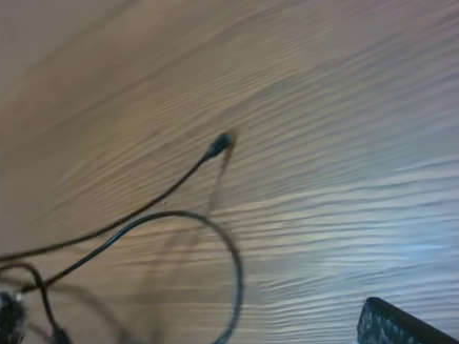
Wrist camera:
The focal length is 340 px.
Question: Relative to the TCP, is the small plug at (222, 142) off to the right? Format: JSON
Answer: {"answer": true}

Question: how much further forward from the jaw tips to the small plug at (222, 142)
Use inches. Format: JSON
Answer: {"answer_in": 11.0}

